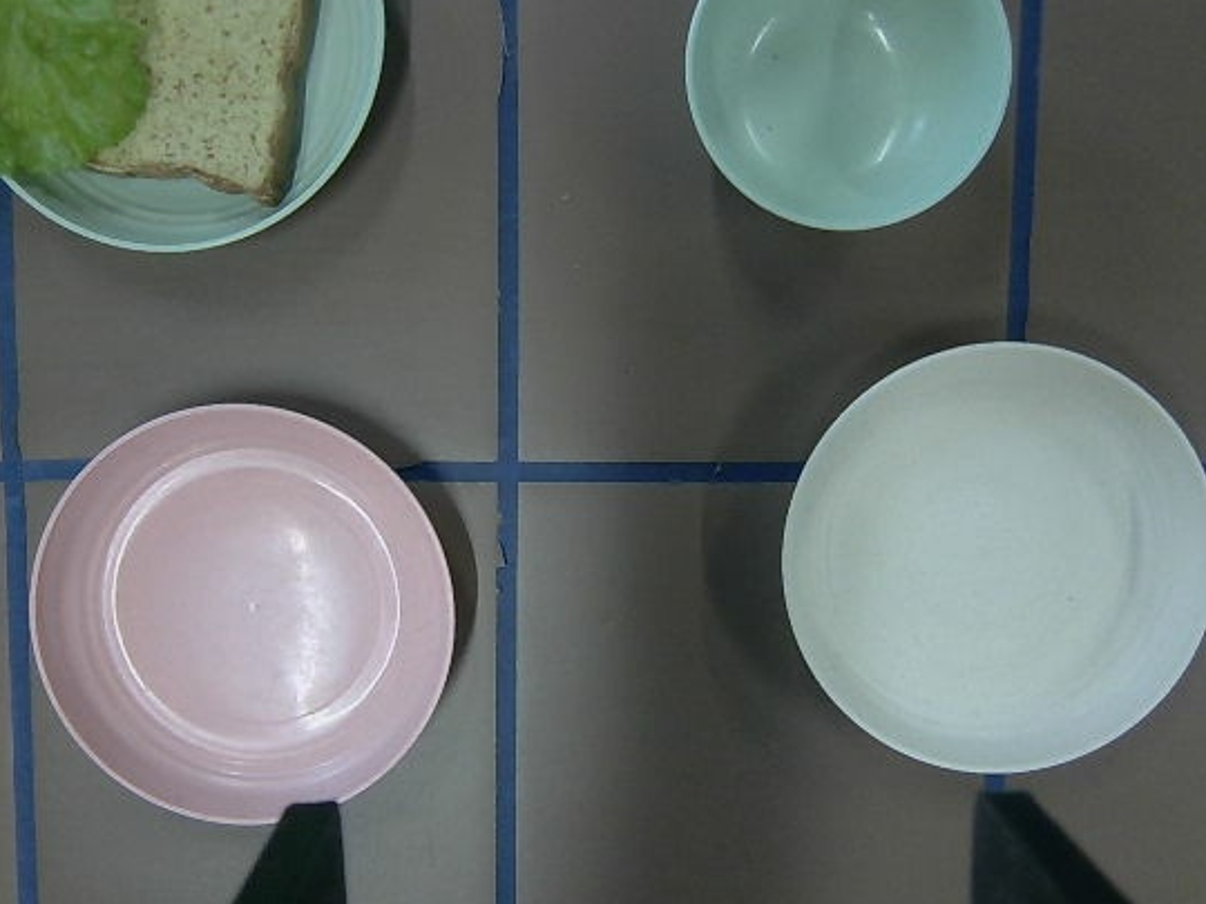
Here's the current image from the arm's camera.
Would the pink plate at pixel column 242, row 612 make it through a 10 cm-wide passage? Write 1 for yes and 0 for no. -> 0
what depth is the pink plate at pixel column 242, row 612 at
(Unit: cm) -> Approximately 51.5 cm.
